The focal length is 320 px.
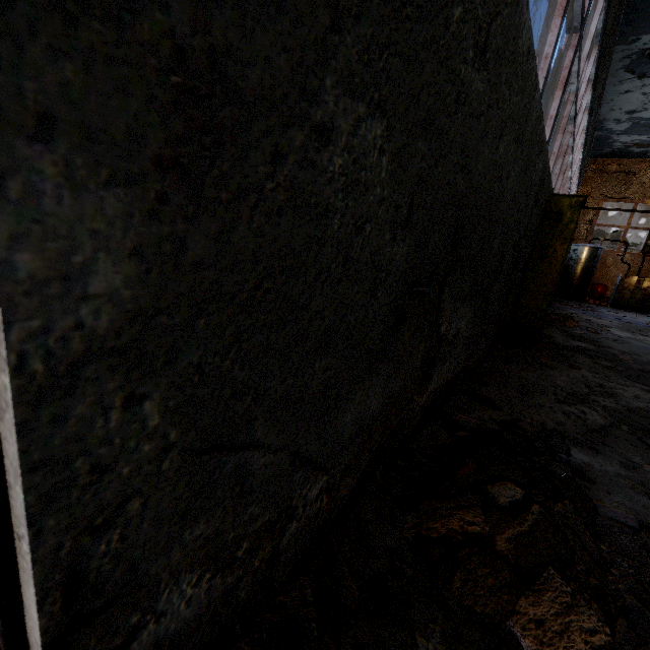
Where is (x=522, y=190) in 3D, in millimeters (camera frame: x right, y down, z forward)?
(1870, -1274, 3076)

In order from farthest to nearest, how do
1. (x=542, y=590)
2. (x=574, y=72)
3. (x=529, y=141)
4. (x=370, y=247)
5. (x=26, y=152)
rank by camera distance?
(x=574, y=72) > (x=529, y=141) > (x=542, y=590) > (x=370, y=247) > (x=26, y=152)

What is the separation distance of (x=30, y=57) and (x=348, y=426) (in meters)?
1.26

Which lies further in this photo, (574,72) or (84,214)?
(574,72)

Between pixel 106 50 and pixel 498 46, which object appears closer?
pixel 106 50

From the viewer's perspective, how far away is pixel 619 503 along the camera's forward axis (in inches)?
79.5

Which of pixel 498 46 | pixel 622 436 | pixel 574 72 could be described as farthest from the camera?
pixel 574 72

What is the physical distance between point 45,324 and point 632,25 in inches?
483

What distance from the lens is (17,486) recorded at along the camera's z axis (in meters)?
0.48

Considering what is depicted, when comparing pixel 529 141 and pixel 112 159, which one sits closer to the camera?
pixel 112 159

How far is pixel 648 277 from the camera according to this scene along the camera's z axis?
51.2ft

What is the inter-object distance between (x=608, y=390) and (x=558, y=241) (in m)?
2.49

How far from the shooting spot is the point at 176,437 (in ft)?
2.12

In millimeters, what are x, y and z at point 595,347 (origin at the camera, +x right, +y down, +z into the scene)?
(5270, 445, 6328)

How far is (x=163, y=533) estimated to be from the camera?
0.69 meters

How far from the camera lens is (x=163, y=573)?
0.72 metres

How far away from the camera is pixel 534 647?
1.13 metres

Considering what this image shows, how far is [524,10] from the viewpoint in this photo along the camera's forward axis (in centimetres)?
165

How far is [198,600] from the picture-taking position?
85cm

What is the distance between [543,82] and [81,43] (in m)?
3.56

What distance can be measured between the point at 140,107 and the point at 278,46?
0.99 ft

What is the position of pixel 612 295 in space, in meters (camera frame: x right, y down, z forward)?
(14.09, -1.47, 15.90)

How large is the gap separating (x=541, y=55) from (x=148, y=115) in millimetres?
3571
